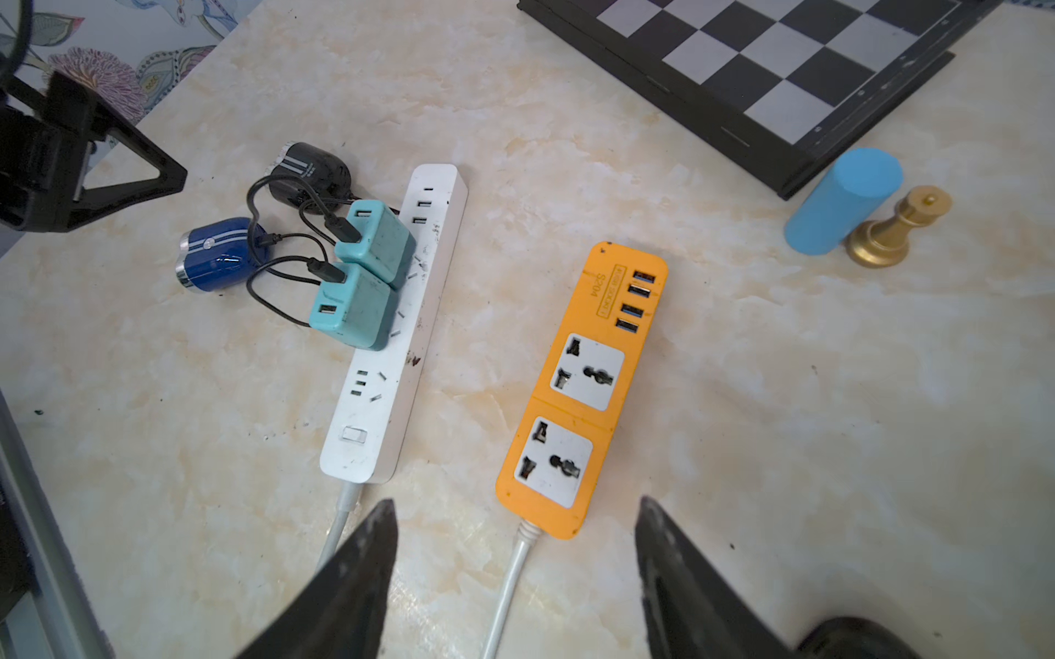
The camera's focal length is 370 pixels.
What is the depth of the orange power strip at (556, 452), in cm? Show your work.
True size ≈ 5.0 cm
Opposite edges: (513, 438), (601, 468)
Size in pixels = √((601 − 513)² + (468 − 438)²) = 93 px
Distance from the camera = focal length × true size / size in pixels = 370 × 5.0 / 93 = 19.9 cm
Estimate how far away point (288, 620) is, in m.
0.062
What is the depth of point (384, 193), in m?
0.334
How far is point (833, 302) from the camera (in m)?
0.225
